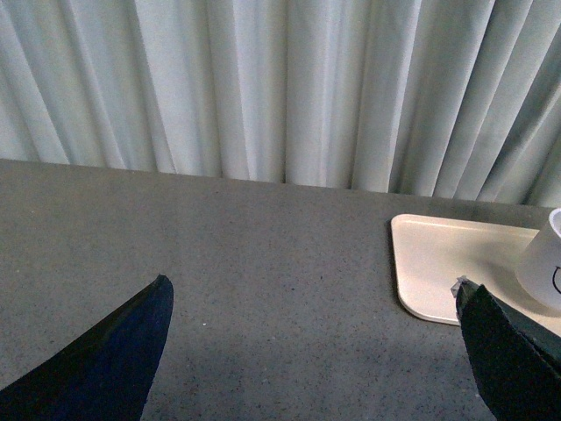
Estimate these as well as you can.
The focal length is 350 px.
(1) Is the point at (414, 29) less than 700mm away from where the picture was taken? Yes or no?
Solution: yes
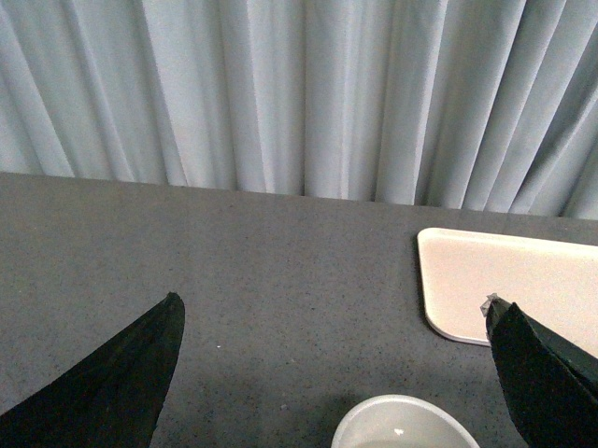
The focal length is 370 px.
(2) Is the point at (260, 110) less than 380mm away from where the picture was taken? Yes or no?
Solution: no
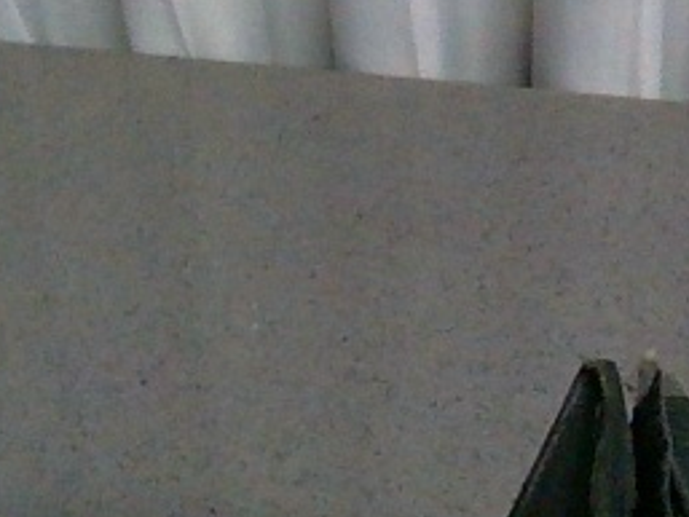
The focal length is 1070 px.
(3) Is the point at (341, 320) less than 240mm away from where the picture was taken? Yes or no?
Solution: no
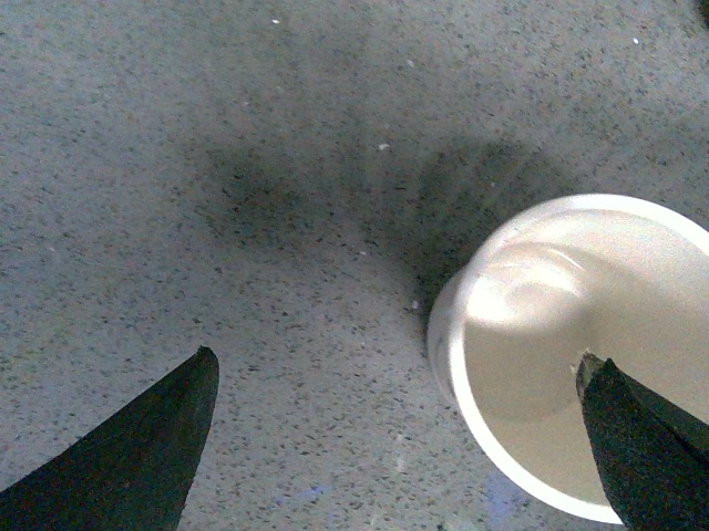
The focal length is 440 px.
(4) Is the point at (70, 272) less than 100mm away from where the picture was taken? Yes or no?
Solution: no
